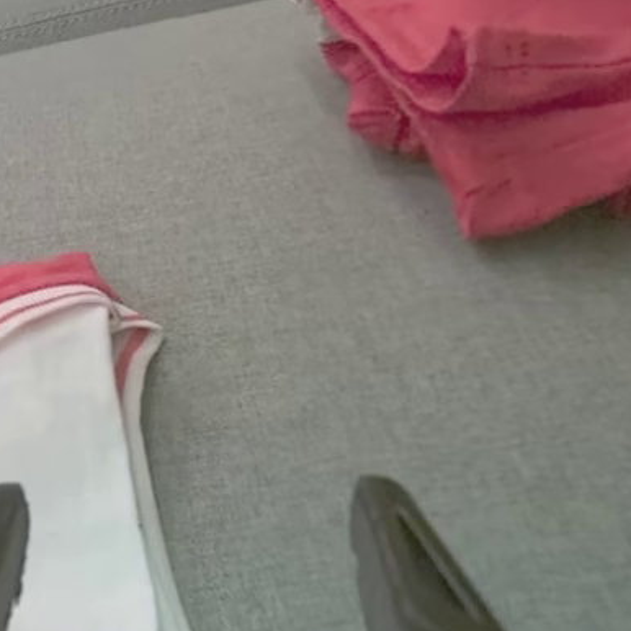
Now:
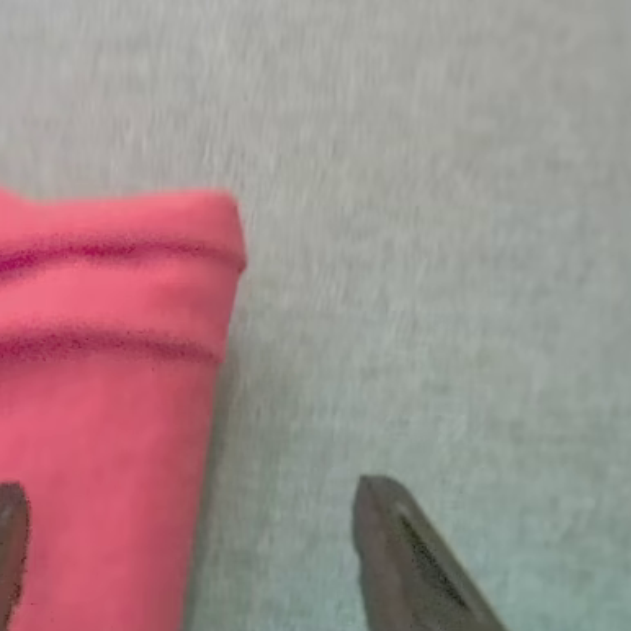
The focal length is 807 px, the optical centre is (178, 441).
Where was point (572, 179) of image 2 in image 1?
hidden
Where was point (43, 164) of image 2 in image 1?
out of view
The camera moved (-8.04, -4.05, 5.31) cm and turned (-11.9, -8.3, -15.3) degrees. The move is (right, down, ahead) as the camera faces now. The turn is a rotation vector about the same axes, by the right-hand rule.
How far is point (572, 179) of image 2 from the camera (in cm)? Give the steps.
In image 1: hidden, so can't triangulate
Depth by eye ≈ 17.0 cm
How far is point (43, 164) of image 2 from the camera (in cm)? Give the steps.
In image 1: out of view, so can't triangulate
Depth by eye ≈ 19.1 cm
